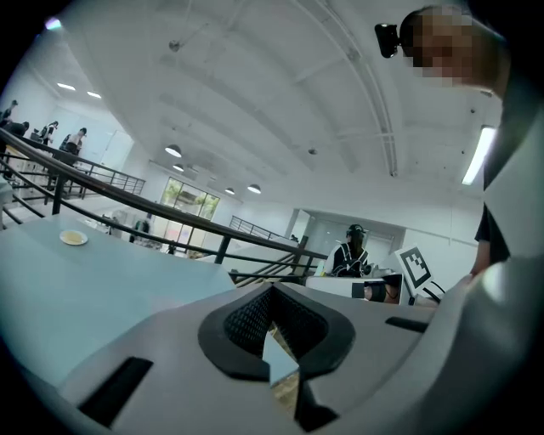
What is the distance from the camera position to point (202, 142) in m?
4.361

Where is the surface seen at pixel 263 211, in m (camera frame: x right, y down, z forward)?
(-0.327, -0.317, 5.854)

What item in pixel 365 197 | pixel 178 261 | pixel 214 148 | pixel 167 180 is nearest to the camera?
pixel 178 261

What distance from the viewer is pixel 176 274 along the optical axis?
555 mm

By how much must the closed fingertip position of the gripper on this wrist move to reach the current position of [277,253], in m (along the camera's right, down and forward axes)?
(0.179, 0.977, 3.514)

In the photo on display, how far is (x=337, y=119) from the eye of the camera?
7.065ft

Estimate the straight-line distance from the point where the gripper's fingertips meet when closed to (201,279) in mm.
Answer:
724

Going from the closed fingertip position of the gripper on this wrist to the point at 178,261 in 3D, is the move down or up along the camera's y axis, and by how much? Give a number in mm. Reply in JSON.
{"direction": "down", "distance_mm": 228}

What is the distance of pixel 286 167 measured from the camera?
4.916 m

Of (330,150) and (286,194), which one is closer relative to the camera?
(330,150)

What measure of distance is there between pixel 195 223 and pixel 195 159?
21.262 ft

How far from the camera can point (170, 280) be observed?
48.6 centimetres

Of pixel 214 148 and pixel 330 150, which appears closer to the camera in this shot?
pixel 330 150

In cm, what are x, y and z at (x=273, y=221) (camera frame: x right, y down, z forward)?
(9.4, 14.0, 540.0)

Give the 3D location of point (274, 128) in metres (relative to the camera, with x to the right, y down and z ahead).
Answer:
(0.111, -2.526, 3.195)

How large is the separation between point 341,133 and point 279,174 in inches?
131.56

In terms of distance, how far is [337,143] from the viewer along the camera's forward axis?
9.025 feet

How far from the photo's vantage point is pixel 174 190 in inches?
225.52

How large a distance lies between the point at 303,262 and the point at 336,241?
5.356 feet

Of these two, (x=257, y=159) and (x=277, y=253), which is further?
(x=257, y=159)

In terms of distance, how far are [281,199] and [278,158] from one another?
1648mm

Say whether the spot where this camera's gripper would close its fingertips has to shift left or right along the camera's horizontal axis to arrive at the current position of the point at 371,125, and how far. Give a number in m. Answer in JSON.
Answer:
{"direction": "right", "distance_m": 1.999}

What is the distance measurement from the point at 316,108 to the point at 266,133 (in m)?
1.766

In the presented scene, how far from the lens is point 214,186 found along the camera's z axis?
6608 mm

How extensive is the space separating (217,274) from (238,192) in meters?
7.502

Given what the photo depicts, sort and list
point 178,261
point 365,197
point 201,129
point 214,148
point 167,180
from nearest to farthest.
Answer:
1. point 178,261
2. point 365,197
3. point 201,129
4. point 214,148
5. point 167,180

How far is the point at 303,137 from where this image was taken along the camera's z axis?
10.284ft
